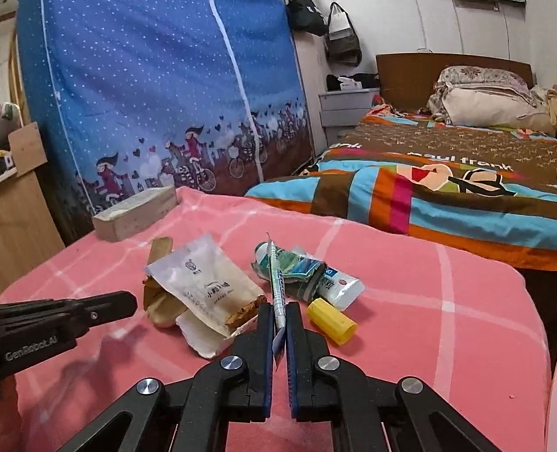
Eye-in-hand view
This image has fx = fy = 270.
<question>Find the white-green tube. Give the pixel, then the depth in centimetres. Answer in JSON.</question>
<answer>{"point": [322, 282], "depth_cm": 16.5}</answer>
